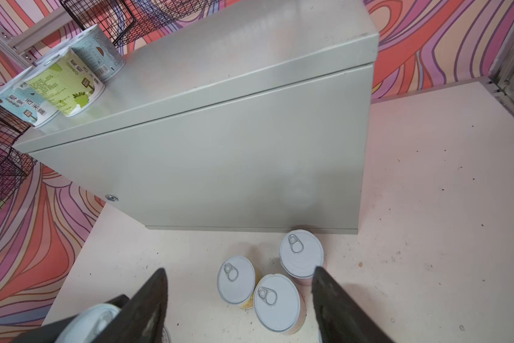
Relative to the gripper's fingertips, the green-labelled can @ <62, 79> is positioned 234 mm to the left, 57 mm up and 239 mm forward.
